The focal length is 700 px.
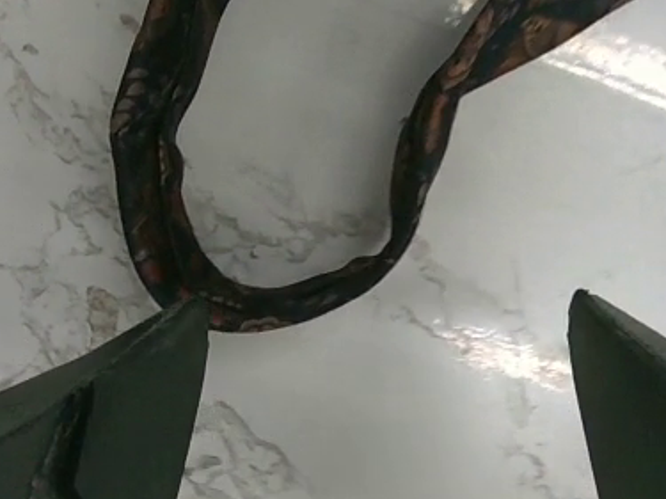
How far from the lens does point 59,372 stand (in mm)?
107

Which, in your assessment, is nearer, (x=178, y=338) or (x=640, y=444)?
(x=640, y=444)

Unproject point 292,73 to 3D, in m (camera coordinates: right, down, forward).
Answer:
(-0.011, -0.049, 0.192)

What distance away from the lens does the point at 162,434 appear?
123mm

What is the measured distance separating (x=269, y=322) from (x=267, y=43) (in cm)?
7.7

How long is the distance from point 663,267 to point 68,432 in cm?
17.4

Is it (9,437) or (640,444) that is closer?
(9,437)

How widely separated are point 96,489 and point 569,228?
149 mm

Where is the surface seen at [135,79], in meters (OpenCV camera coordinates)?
(-0.050, -0.044, 0.183)

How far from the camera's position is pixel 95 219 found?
201 millimetres

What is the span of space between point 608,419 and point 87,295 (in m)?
0.147

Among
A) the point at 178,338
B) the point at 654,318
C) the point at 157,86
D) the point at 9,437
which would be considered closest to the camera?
the point at 9,437

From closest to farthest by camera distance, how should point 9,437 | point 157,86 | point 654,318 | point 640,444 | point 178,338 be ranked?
point 9,437, point 640,444, point 178,338, point 157,86, point 654,318

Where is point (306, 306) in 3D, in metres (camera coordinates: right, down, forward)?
(-0.007, 0.016, 0.198)

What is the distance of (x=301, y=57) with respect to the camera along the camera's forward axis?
7.55 inches

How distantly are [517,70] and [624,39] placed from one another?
1.25 inches

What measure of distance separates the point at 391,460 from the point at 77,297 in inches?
4.11

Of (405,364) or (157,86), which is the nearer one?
(157,86)

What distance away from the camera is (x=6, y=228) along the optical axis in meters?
0.202

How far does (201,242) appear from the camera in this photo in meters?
0.202

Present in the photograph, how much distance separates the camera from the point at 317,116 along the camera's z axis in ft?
0.639

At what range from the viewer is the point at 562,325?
205 mm

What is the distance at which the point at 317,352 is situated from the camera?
208mm
